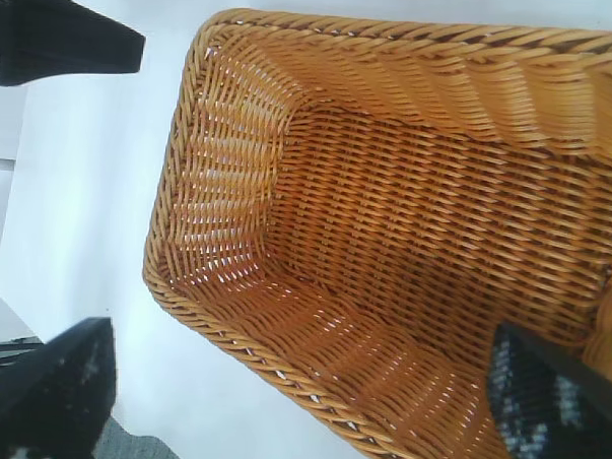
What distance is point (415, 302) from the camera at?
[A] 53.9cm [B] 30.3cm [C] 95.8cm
B
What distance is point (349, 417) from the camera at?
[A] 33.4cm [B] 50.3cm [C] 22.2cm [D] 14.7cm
C
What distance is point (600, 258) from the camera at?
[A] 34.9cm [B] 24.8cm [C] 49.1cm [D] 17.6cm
B
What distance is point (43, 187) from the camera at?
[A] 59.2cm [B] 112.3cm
A
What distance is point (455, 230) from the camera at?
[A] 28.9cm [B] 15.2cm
A
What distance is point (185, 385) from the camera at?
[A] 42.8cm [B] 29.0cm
A
